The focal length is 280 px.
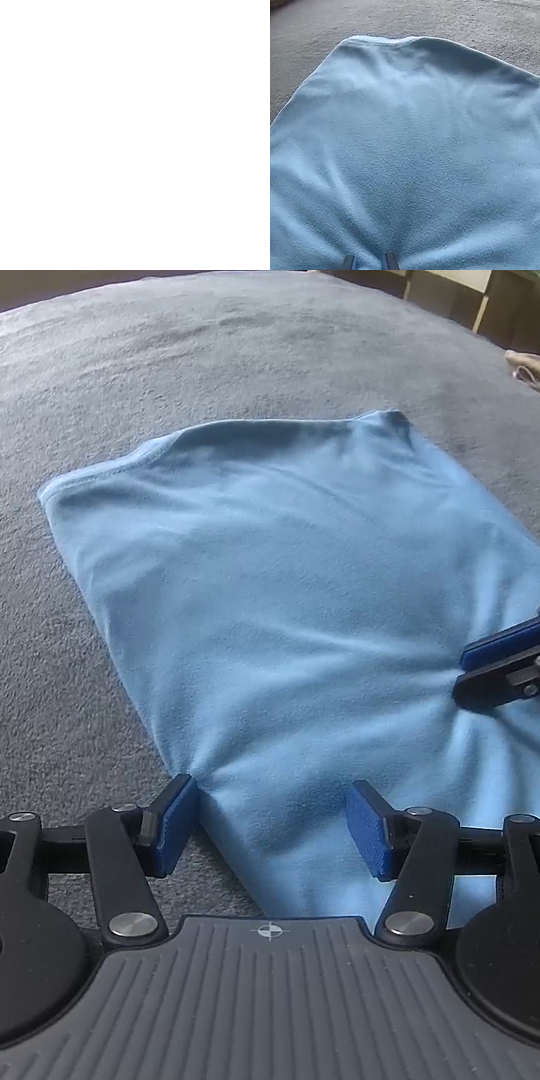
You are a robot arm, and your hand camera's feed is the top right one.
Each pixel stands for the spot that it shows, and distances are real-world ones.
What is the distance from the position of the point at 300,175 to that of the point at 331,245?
0.061 meters

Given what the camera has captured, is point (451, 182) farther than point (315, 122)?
No

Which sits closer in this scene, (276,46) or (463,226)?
(463,226)

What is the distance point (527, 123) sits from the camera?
20.2cm

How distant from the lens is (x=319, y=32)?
0.361 metres

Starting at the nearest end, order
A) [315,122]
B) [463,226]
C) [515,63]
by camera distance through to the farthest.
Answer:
[463,226]
[315,122]
[515,63]

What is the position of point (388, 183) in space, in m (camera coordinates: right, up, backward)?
(-0.011, -0.031, -0.181)

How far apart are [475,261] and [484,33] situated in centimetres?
26.7

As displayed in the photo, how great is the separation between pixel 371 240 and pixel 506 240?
7.8cm

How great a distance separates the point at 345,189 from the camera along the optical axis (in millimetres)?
180

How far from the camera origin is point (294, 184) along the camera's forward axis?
186 millimetres

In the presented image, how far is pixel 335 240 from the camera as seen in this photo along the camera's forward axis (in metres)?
0.156

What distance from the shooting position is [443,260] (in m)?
0.143

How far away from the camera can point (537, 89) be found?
222 millimetres

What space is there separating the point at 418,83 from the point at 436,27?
0.135 m

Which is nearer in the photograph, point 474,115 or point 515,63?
point 474,115

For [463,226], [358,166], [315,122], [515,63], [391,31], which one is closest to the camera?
[463,226]

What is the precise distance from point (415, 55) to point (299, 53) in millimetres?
151

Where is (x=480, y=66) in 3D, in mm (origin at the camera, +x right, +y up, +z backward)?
(67, 62, -244)

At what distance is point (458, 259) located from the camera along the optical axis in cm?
14.3

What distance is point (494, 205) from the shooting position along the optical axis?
0.532 feet

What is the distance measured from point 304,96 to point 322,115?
0.033 meters

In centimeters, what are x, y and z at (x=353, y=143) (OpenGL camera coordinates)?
(-3.7, -0.6, -20.6)
